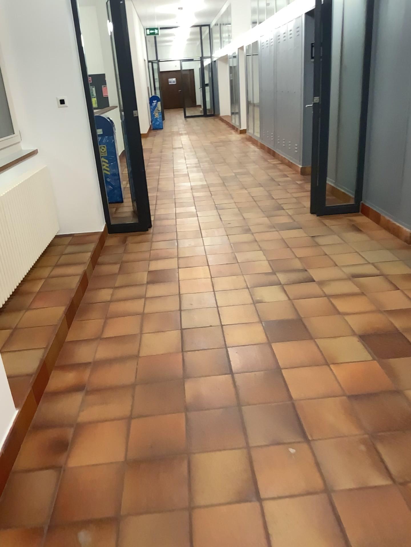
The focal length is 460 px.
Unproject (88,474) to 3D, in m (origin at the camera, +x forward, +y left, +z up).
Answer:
(1.76, 0.45, -0.80)

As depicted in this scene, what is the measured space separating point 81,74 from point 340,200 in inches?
115

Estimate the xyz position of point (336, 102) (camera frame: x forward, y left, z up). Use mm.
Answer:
(4672, -1345, 1689)

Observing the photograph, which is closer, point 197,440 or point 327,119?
point 197,440

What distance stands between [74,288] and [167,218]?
1.92 meters

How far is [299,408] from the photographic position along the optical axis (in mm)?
2029

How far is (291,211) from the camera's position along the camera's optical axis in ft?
16.0

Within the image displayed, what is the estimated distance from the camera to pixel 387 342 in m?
2.47

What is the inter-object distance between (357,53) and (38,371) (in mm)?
3992

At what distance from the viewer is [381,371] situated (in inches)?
87.6

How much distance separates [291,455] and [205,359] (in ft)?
2.57

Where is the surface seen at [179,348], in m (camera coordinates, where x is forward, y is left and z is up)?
(2.57, 0.14, -0.45)

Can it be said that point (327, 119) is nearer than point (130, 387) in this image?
No

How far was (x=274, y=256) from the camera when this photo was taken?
3.75 metres

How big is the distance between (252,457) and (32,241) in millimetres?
2344

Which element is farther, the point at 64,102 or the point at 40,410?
the point at 64,102

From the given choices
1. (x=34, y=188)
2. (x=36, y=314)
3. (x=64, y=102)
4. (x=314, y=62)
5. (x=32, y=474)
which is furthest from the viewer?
(x=314, y=62)

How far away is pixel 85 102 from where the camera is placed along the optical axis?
4043mm

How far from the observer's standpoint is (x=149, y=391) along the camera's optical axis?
7.31 feet

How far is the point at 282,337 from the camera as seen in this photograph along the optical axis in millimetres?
2592

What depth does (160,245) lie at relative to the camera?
13.8ft

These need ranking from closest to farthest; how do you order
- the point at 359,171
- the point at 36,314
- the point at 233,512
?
the point at 233,512 → the point at 36,314 → the point at 359,171

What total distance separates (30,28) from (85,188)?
4.47 feet
